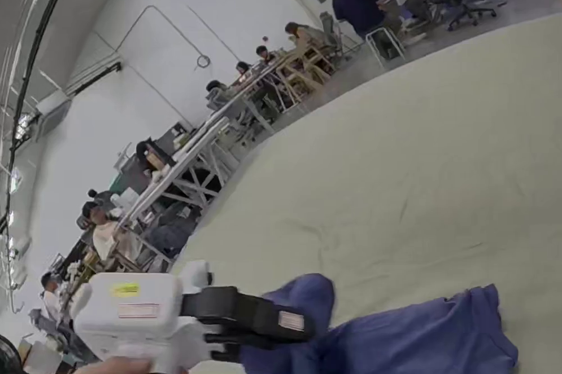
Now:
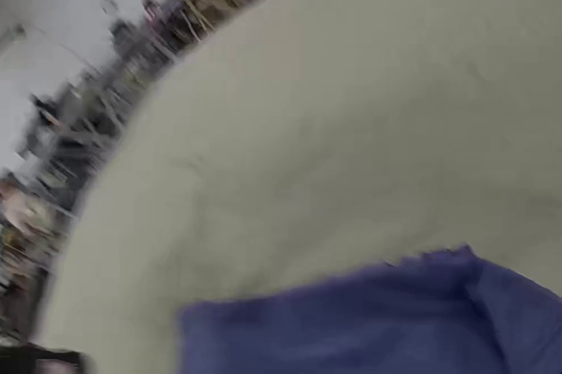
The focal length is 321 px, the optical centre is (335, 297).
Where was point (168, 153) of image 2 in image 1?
[280, 213]
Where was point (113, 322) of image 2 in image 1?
hidden
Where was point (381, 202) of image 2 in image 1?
[446, 261]
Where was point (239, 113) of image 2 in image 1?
[344, 191]
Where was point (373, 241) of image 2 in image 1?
[440, 283]
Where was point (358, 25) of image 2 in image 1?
[434, 132]
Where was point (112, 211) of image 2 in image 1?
[222, 251]
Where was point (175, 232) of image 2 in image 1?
[293, 271]
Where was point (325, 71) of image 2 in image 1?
[411, 169]
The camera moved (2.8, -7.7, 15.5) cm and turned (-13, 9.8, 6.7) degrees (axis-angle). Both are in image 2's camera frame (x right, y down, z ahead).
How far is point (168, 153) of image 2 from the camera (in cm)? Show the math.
Same point in image 1: (280, 213)
Lens distortion: too large to triangulate
Estimated depth ≈ 55.5 cm
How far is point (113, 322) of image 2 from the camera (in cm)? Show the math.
Same point in image 1: hidden, so can't triangulate
Estimated depth ≈ 43.1 cm
